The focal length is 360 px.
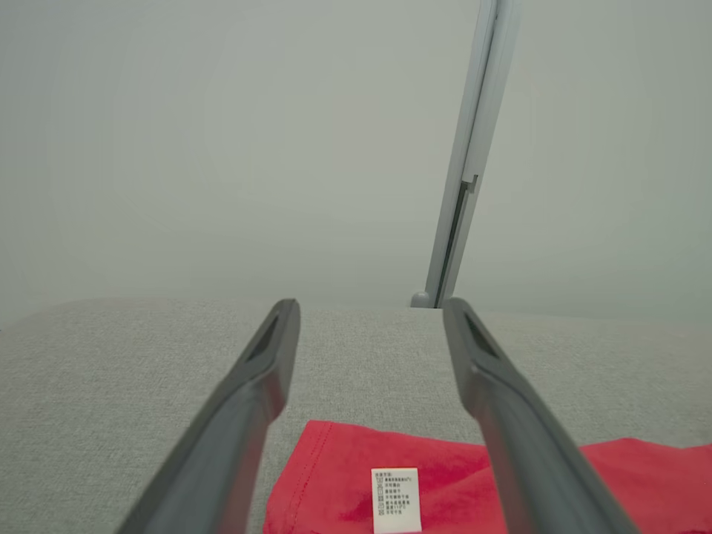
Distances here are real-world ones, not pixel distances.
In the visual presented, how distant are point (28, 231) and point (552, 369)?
3.119 feet

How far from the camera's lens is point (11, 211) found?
726mm

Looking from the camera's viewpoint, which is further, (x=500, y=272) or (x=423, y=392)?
(x=500, y=272)

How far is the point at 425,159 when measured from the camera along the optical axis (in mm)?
691

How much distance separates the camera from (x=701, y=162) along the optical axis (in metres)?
0.662

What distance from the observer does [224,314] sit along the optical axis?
0.426 m

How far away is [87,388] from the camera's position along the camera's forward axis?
0.981 feet

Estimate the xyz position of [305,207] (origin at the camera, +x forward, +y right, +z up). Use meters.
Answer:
(0.728, -0.098, 0.116)

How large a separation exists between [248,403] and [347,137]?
25.95 inches

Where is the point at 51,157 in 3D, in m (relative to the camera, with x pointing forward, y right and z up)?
(0.686, -0.553, 0.199)

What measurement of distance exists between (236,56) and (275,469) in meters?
0.636

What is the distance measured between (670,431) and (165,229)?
824 millimetres

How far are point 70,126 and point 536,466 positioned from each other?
2.807ft

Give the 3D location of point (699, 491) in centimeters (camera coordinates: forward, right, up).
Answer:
(20.9, 22.6, -14.8)

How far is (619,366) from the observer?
0.373 metres

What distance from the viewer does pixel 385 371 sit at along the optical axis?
0.337 metres

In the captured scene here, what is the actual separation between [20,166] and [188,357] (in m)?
0.637

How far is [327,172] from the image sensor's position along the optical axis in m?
0.700

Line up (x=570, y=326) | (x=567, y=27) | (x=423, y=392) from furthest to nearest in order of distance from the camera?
(x=567, y=27) → (x=570, y=326) → (x=423, y=392)

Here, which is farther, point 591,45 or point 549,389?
point 591,45

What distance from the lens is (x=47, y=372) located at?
12.47 inches

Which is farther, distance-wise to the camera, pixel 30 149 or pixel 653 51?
pixel 30 149

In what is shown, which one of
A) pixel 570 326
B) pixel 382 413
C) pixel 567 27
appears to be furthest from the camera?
pixel 567 27
